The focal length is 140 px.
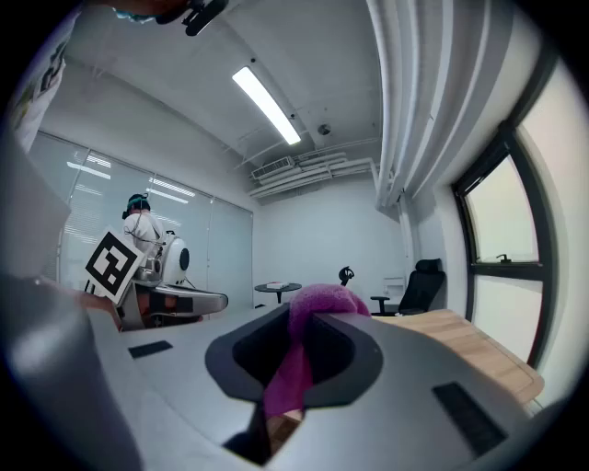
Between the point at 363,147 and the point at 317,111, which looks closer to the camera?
the point at 317,111

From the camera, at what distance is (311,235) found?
269.3 centimetres

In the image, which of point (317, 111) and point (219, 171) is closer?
point (317, 111)

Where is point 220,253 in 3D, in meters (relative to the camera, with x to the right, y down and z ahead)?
(-1.405, 0.317, 2.323)

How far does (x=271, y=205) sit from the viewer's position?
3267 mm

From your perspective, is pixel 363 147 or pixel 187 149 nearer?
pixel 187 149

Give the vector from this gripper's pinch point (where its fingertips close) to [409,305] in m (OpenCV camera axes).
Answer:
(1.229, 0.711, 1.073)

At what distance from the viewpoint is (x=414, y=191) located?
1.558m

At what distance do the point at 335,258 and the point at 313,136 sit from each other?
2154mm

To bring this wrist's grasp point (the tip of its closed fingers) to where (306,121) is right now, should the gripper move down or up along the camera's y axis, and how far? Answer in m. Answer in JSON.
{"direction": "up", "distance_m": 1.778}

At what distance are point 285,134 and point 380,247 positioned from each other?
2.275 m

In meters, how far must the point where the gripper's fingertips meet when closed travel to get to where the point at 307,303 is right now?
0.021

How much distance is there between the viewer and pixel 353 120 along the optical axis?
1763 millimetres

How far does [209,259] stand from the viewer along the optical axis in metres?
2.116

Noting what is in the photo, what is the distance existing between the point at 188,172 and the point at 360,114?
2.909 meters

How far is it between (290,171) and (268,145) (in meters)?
0.720

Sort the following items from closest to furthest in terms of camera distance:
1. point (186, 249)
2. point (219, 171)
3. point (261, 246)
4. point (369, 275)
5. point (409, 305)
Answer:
point (186, 249) < point (409, 305) < point (369, 275) < point (219, 171) < point (261, 246)

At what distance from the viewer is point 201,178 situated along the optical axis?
2.051 metres

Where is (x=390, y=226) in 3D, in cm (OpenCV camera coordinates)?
(157.9, -15.8, 211.5)

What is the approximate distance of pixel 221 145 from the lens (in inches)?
94.47

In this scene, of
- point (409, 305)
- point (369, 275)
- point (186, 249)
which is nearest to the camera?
point (186, 249)

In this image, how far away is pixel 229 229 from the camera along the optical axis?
2.566 metres

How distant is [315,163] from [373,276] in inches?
89.27

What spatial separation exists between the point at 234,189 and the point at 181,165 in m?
1.134

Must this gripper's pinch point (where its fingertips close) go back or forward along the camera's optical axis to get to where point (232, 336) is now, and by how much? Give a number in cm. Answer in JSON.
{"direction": "back", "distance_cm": 4.9}

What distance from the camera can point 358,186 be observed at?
8.117 feet

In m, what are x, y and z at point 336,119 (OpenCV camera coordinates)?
(0.613, -1.868, 1.793)
